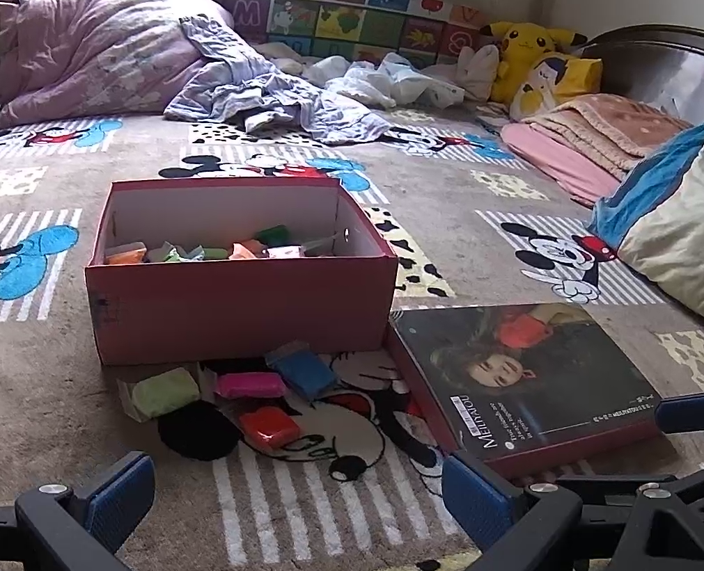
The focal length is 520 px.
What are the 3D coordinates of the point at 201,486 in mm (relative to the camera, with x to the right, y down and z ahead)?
(-108, 146, 350)

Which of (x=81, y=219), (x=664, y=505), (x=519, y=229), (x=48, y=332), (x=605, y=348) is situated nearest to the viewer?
(x=664, y=505)

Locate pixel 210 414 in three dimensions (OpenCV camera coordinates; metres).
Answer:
(-0.116, 0.105, 0.411)

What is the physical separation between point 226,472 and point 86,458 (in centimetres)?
11.0

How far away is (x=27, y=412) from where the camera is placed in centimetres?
36.8

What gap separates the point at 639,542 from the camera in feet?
0.233

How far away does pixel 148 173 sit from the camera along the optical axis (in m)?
0.849

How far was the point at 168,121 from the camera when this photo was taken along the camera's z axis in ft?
3.756

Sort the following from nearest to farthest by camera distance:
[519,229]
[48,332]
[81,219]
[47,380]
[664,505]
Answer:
[664,505], [47,380], [48,332], [81,219], [519,229]

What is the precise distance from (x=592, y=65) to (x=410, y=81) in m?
0.603

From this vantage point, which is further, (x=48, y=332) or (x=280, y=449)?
(x=48, y=332)

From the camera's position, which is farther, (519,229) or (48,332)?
(519,229)

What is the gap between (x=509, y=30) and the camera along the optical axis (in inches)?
72.18

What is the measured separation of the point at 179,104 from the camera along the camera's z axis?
119.0 cm

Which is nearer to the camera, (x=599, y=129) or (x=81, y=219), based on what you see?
(x=81, y=219)

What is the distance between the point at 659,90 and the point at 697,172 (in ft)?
2.272

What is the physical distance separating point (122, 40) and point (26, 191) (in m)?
0.647

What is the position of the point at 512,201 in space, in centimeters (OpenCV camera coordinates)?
(31.6, -16.8, 98.5)

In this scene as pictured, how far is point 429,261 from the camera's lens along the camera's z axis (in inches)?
28.02

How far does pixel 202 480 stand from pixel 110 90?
112.7cm

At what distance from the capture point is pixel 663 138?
1.049 metres

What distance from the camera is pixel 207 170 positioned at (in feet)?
2.923

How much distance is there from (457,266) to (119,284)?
458 mm
